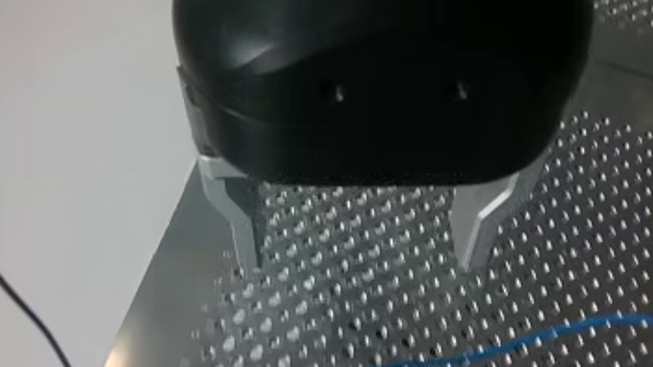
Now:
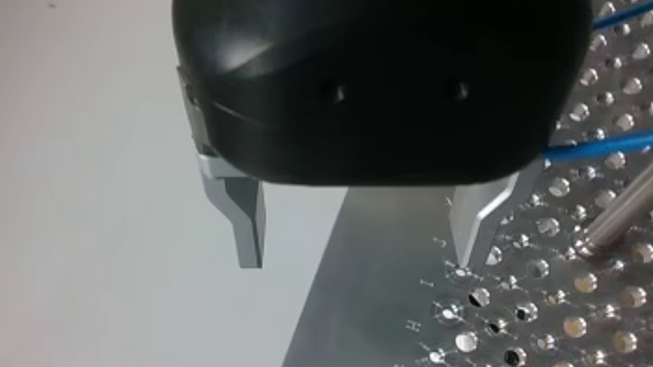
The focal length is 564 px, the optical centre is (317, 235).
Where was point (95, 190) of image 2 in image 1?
out of view
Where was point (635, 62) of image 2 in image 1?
[289, 341]
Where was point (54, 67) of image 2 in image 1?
out of view
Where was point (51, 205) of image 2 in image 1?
out of view
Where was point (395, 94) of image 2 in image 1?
on the gripper
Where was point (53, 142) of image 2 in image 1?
out of view
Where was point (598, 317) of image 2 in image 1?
out of view
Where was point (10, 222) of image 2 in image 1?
out of view
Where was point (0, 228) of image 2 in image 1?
out of view
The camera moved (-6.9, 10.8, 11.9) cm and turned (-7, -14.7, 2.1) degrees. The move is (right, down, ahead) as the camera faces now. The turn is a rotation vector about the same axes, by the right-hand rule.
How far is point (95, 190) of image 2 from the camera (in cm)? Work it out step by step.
In image 1: out of view, so can't triangulate
Estimated depth ≈ 100.1 cm
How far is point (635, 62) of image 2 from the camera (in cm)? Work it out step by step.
In image 1: (289, 341)
Lens distortion: small
With the camera's turn undone = (289, 341) rotated by (7, 14.7, -2.1) degrees = (438, 270)
Shift in y = 270 − 62 = 208 px
Pixels from centre = 270 − 235 = 35 px
Depth = (focal length × move down − pixels from centre × move ahead) / shift = (564 × 10.8 − 35 × 11.9) / 208 = (6091.2 − 416.5) / 208 = 5674.7 / 208 = 27.3 cm
